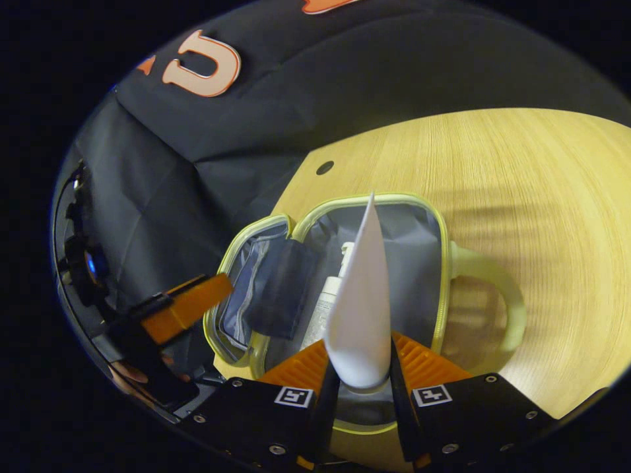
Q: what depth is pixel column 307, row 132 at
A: roughly 50.4 cm
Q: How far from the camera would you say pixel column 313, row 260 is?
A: roughly 31.4 cm
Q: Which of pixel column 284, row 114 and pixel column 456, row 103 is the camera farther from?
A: pixel column 284, row 114
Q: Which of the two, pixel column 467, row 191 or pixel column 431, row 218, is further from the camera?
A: pixel column 467, row 191
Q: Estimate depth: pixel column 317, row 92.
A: roughly 35.6 cm
